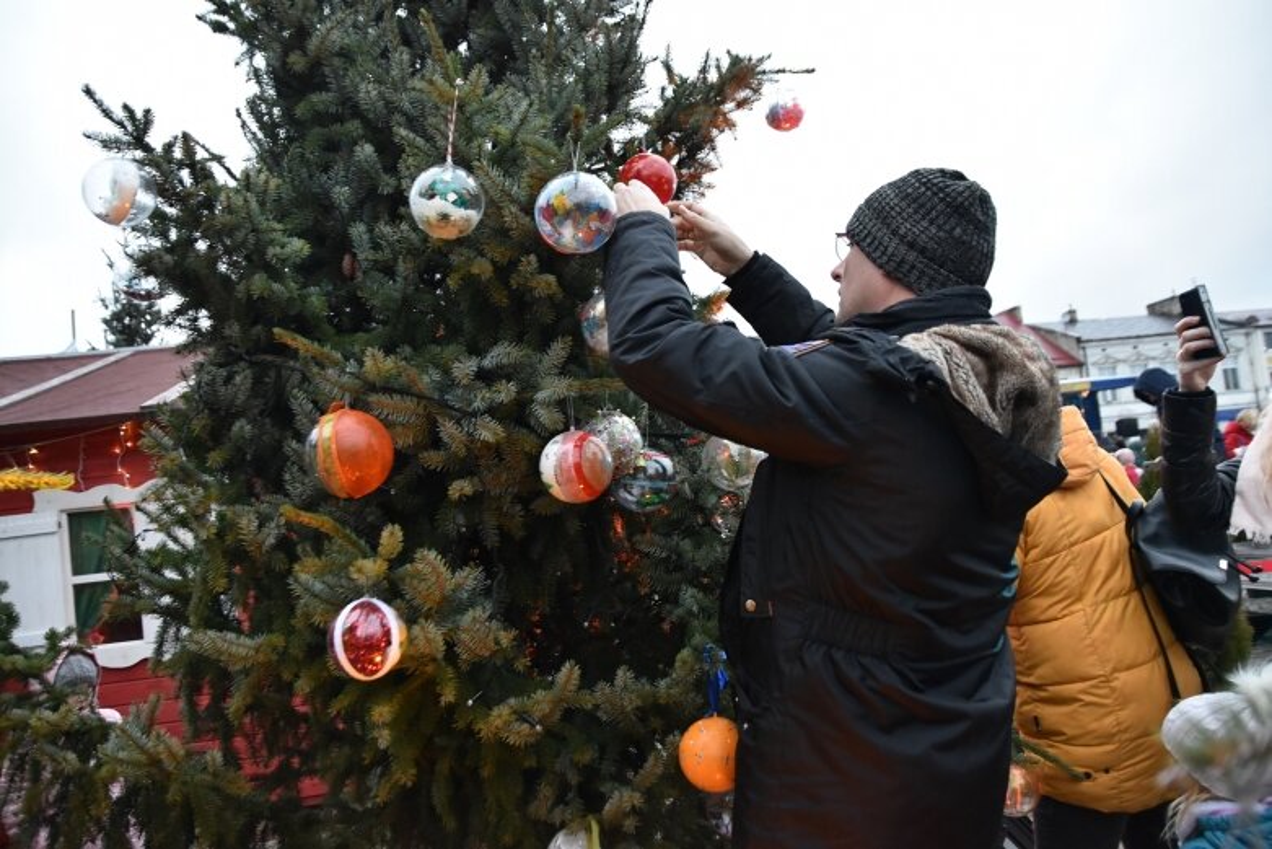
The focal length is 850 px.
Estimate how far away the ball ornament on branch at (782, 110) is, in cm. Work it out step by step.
Opposite edges: (765, 114), (805, 113)
True size ≈ 14.2 cm
Size in pixels = √((805 - 765)² + (114 - 113)²) = 40 px
Depth = focal length × true size / size in pixels = 850 × 14.2 / 40 = 301.8 cm
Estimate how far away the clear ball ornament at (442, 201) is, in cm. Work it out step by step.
Opposite edges: (448, 162), (448, 240)
True size ≈ 18.3 cm
Size in pixels = 240 - 162 = 78 px
Depth = focal length × true size / size in pixels = 850 × 18.3 / 78 = 199.4 cm
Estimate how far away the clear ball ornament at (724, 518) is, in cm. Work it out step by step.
Opposite edges: (733, 492), (722, 538)
True size ≈ 15.3 cm
Size in pixels = √((733 - 722)² + (538 - 492)²) = 47 px
Depth = focal length × true size / size in pixels = 850 × 15.3 / 47 = 276.7 cm
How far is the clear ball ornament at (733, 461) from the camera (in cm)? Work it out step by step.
Opposite edges: (701, 456), (754, 474)
True size ≈ 15.3 cm
Size in pixels = √((754 - 701)² + (474 - 456)²) = 56 px
Depth = focal length × true size / size in pixels = 850 × 15.3 / 56 = 232.2 cm
